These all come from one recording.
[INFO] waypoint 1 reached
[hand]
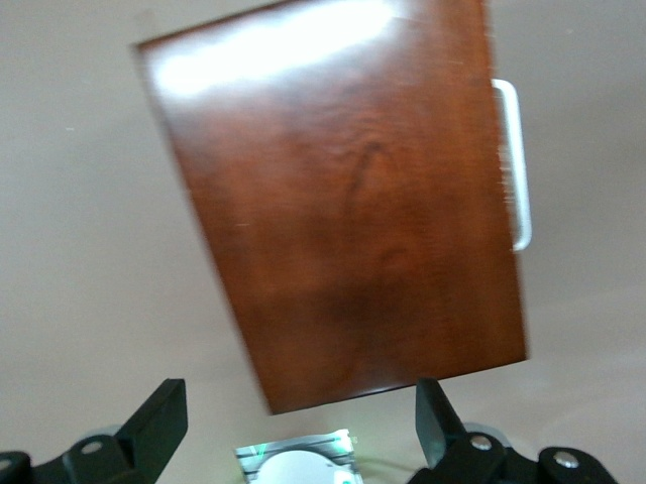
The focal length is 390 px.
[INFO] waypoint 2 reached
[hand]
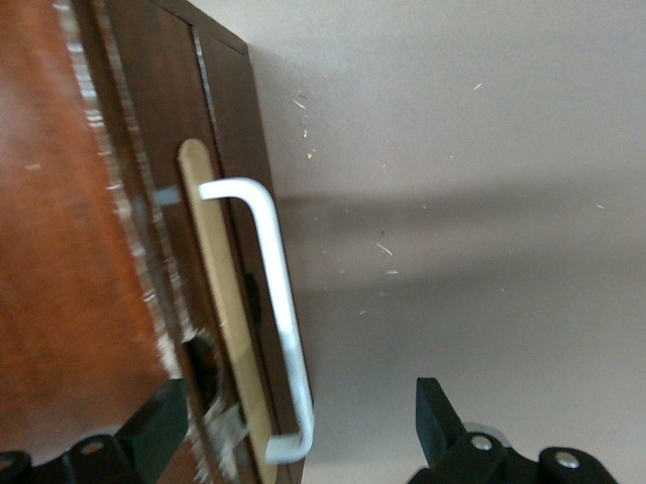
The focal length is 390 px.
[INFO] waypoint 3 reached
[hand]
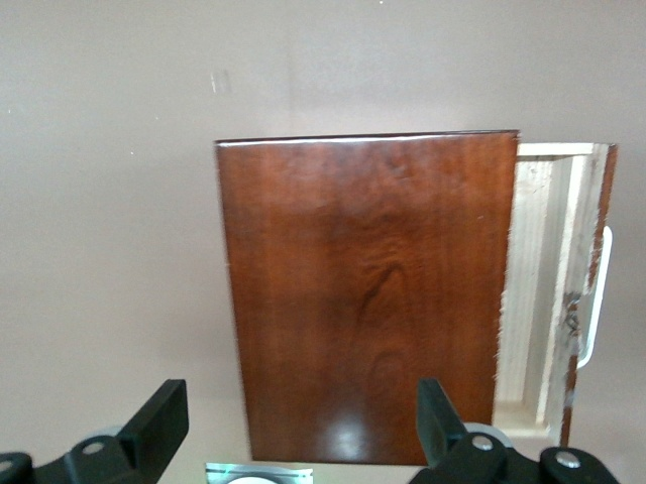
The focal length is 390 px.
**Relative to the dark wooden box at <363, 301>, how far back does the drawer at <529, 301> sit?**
7.4 centimeters

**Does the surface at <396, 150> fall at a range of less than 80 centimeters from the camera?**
yes

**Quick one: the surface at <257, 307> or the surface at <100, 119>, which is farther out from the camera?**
the surface at <100, 119>

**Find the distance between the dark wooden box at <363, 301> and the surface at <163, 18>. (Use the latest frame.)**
45.0 centimeters

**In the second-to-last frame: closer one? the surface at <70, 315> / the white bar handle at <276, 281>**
the surface at <70, 315>

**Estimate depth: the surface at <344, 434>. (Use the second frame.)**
41.2 centimeters

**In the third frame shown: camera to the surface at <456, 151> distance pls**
32.4 centimeters

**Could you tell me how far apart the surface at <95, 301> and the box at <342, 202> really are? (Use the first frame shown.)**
45.5 centimeters

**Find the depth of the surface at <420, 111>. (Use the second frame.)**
30.9 centimeters

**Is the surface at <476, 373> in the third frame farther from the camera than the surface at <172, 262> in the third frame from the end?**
no

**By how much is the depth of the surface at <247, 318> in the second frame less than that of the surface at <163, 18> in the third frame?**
28.6 centimeters

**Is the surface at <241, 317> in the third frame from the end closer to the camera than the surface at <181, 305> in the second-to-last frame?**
no

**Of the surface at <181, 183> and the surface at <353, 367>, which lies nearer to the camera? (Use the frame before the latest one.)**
the surface at <181, 183>

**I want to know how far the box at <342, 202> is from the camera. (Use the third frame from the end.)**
31.9 centimeters

